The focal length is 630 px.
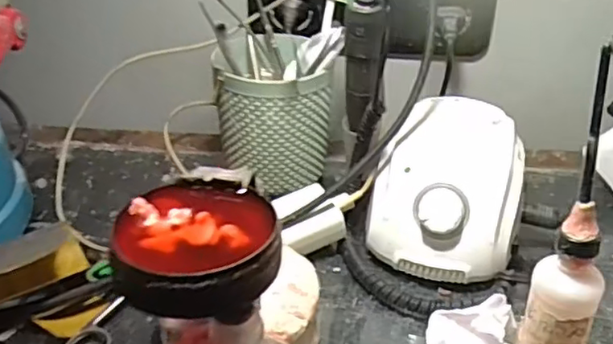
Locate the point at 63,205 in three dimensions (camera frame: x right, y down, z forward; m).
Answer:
(-0.198, 0.027, 0.516)

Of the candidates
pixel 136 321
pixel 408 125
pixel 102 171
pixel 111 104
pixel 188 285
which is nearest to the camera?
pixel 188 285

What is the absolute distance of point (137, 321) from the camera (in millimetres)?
410

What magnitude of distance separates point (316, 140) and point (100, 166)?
200mm

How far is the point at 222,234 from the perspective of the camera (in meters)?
0.279

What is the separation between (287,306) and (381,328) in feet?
0.245

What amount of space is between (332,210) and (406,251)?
60 mm

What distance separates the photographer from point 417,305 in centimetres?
41.7

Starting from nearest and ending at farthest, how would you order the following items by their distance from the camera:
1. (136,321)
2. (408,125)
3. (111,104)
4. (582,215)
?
(582,215) → (136,321) → (408,125) → (111,104)

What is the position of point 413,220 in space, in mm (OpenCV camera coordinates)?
(73, 33, 433)

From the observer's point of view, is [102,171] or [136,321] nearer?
[136,321]

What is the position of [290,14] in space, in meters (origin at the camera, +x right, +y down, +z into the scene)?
(-0.014, -0.139, 0.558)

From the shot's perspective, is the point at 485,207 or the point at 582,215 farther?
the point at 485,207

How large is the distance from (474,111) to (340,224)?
140mm

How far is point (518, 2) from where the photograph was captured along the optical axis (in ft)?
2.170

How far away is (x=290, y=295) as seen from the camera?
0.378 m

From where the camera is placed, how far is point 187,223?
282 mm

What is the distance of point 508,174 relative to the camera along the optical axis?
0.441 metres

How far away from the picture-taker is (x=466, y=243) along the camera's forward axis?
426 millimetres

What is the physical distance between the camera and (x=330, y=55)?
0.482 metres

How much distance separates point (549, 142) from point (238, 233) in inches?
19.83

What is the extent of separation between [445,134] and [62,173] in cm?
30.8

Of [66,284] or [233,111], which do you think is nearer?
[66,284]
